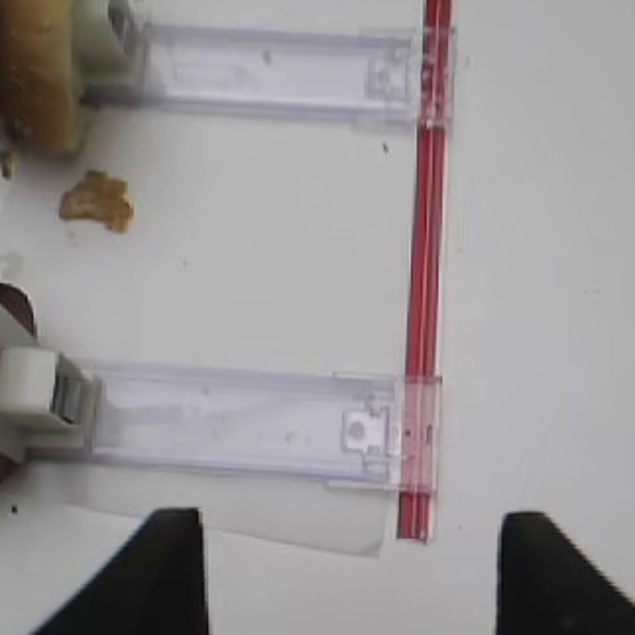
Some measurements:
fingertip distance (the dark red strip located at <433, 134>) = 26 cm
